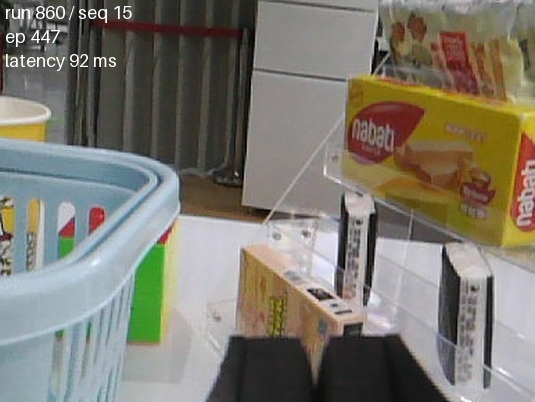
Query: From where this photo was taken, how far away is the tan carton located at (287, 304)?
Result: 51.7 cm
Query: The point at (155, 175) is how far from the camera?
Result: 40.3 cm
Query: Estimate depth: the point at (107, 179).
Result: 42.8 cm
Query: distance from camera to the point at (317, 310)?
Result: 48.1 cm
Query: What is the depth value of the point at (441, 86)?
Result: 55.4 cm
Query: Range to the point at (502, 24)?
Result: 47.1 cm
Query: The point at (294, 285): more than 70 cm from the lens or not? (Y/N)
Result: N
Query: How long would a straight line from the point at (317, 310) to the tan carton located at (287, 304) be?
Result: 4.1 cm
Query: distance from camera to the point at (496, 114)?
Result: 44.2 cm
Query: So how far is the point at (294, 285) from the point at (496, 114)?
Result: 19.0 cm
